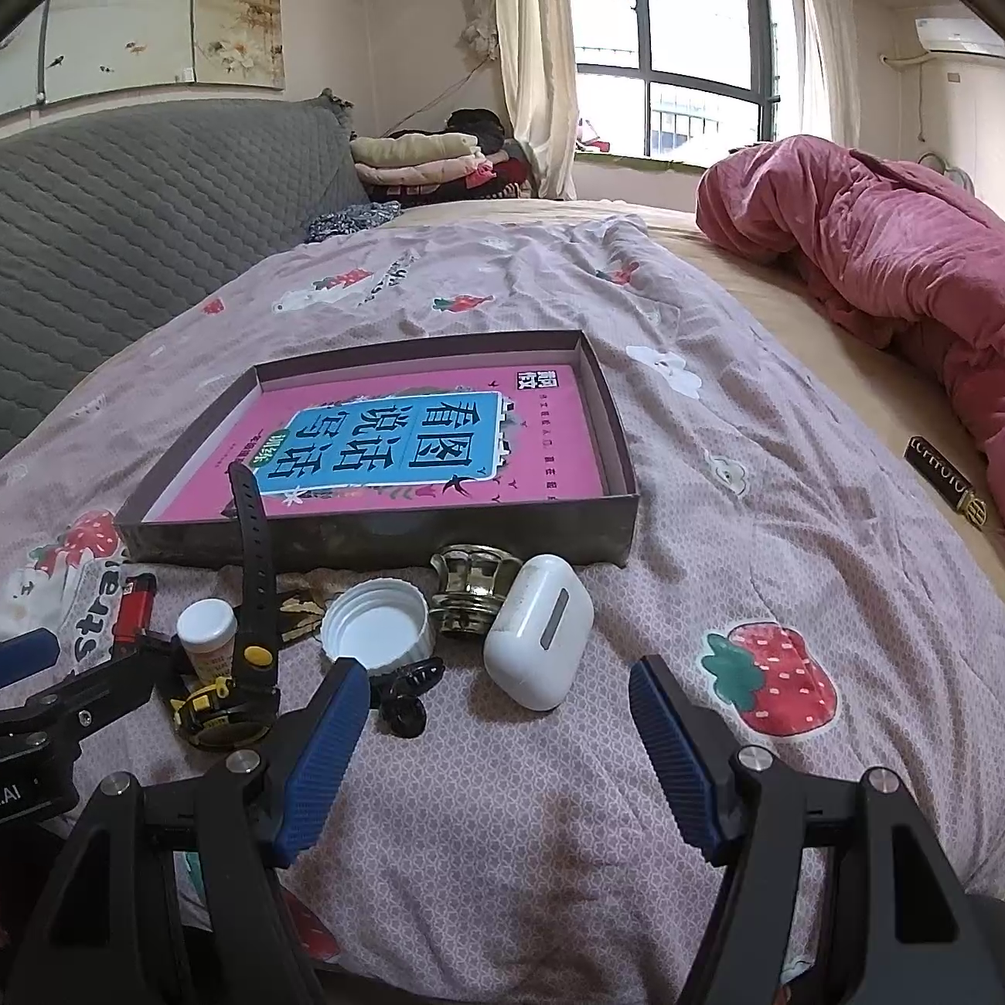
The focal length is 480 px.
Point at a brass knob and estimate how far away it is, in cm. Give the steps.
Position in the image: (469, 591)
Edge pixels: (471, 635), (477, 545)
Size in pixels = √((477 − 471)² + (635 − 545)²) = 90 px
Real size ≈ 3.7 cm
Depth = focal length × real size / size in pixels = 480 × 3.7 / 90 = 19.7 cm
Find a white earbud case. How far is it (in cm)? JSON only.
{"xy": [540, 631], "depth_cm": 17.0}
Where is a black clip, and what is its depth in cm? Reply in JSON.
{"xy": [404, 692], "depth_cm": 17.6}
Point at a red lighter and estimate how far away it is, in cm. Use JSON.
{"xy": [134, 608], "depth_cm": 20.5}
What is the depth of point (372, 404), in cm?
34.6
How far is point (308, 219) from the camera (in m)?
1.127
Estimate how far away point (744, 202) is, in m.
0.619
